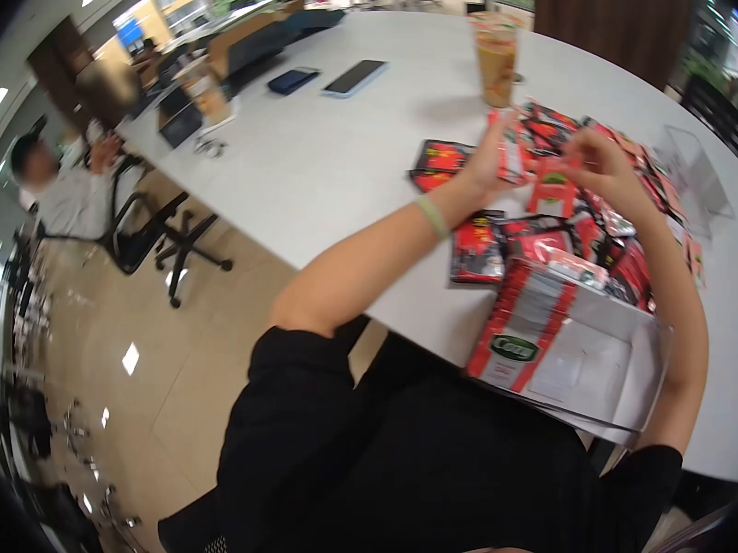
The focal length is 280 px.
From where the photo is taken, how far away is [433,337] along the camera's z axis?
28.1 cm

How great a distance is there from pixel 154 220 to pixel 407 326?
1066 mm

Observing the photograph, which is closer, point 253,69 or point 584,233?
point 584,233

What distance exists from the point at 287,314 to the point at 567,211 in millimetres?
313

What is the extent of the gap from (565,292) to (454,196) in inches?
5.87

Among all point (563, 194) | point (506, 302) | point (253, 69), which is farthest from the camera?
point (253, 69)

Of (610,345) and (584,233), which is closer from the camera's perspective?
(610,345)

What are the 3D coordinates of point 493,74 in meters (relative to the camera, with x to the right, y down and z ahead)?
(0.194, -0.311, 0.326)

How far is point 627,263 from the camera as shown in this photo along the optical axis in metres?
0.232

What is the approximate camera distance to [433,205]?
0.282 meters

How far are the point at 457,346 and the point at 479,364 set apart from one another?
3.6 cm

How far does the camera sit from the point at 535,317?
21.1 cm

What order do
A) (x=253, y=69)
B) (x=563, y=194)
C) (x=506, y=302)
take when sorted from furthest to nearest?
(x=253, y=69)
(x=563, y=194)
(x=506, y=302)

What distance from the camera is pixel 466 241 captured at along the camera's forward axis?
0.310 m

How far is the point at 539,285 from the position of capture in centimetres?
20.8

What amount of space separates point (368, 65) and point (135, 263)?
3.625 ft

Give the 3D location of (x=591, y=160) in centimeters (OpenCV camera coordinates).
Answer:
(24.8, -12.4, 22.3)

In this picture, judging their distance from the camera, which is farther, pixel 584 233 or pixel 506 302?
pixel 584 233

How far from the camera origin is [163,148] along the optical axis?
0.528m

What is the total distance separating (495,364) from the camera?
9.29 inches

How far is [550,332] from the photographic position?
20.7cm

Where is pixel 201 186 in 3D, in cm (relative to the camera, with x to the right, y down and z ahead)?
(-32.7, -16.8, 46.0)

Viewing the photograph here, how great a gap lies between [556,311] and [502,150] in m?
0.185
